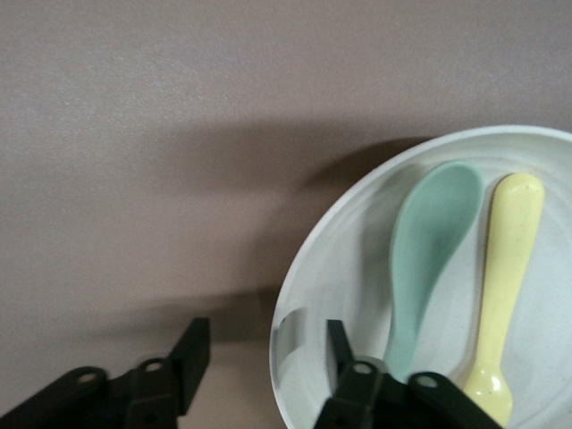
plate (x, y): 348,259
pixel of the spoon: 429,250
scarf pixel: Not visible
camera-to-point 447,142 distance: 14.2 centimeters
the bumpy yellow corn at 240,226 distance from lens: No bumpy yellow corn in view
